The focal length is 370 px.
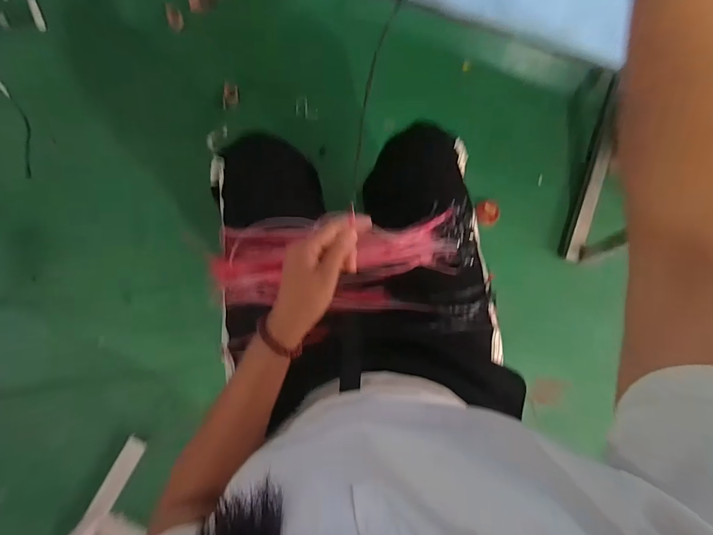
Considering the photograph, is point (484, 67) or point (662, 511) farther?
point (484, 67)

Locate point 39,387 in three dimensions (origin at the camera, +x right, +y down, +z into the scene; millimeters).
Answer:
(-1219, 460, 1412)

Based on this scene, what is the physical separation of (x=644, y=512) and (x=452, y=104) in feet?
3.605

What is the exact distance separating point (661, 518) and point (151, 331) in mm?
1173

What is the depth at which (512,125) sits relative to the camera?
3.367 ft

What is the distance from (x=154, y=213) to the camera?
107.9 centimetres

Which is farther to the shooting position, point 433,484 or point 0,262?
point 0,262

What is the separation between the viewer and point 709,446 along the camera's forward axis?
0.578 feet

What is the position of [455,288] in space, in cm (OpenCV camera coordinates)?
(13.3, 2.8, 49.6)

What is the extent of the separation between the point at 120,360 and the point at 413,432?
111.5cm

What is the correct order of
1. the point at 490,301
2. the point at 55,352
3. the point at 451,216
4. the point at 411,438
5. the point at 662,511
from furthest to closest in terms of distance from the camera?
1. the point at 55,352
2. the point at 490,301
3. the point at 451,216
4. the point at 411,438
5. the point at 662,511

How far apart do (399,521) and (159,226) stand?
1.088 metres

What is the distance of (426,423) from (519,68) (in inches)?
41.49

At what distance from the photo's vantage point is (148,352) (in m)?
1.070

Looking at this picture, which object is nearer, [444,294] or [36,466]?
[444,294]

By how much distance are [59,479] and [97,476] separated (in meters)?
0.795

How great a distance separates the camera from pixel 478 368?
0.472 meters

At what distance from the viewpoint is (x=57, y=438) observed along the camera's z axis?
58.40 inches

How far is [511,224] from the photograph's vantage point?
1.094 metres

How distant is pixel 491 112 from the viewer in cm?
104.6

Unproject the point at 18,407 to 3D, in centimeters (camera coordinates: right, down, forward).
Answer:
(-125.7, 52.1, 136.5)

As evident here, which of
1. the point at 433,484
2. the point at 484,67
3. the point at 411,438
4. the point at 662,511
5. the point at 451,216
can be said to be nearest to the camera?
the point at 662,511

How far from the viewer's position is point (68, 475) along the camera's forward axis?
1556 mm
